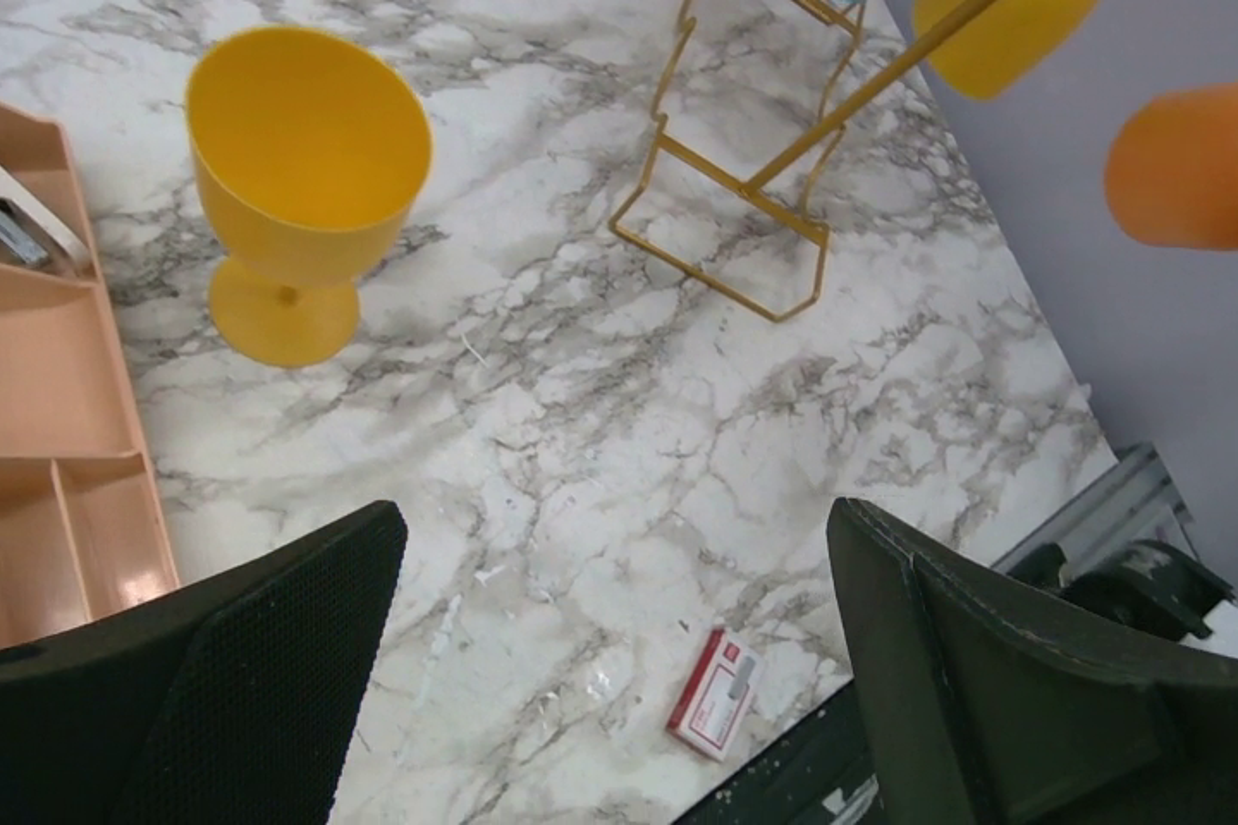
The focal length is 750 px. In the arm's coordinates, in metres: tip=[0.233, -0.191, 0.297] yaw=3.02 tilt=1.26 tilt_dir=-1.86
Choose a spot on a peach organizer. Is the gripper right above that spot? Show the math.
Peach organizer: pixel (33, 463)
Spot straight below the gripper: (381, 623)
Error right in the image ~ -0.146 m
Error up in the image ~ 0.049 m
Image right, in the arm's axes = (cos(yaw), sin(yaw)) = (cos(3.02), sin(3.02)) = (-0.993, 0.121)
Image up, in the arm's axes = (-sin(yaw), cos(yaw)) = (-0.121, -0.993)
Move = error right * image right + error up * image up = -0.146 * (-0.993, 0.121) + 0.049 * (-0.121, -0.993) = (0.139, -0.066) m
Goal = tip + move = (0.233, -0.191) + (0.139, -0.066) = (0.372, -0.257) m
Length of the move = sqrt(0.139**2 + (-0.066)**2) = 0.154 m
Lined up (within 0.02 m)? 0.154 >= 0.02, so no
